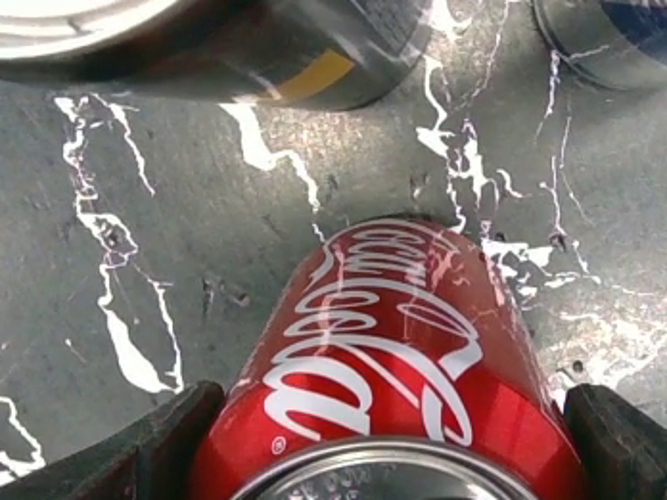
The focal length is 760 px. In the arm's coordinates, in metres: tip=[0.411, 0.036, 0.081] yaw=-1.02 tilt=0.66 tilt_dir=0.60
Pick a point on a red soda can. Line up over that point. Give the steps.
Red soda can: pixel (388, 479)
Spot straight below the gripper: (401, 398)
Error right in the picture ≈ 0.002 m
Error up in the picture ≈ 0.007 m (measured in the arm's xy plane; from this camera angle, the point appears below the landing spot)
Picture right, in the arm's axes = (cos(yaw), sin(yaw)) = (cos(-1.02), sin(-1.02)) = (0.523, -0.852)
Picture up, in the arm's axes = (-sin(yaw), cos(yaw)) = (0.852, 0.523)
Move = error right × picture right + error up × picture up = 0.002 × (0.523, -0.852) + 0.007 × (0.852, 0.523) = (0.007, 0.002) m
Target = tip + move = (0.411, 0.036) + (0.007, 0.002) = (0.418, 0.038) m
Length of the move = √(0.007² + 0.002²) = 0.007 m
Lined up already (within 0.02 m)? 0.007 < 0.02, so yes
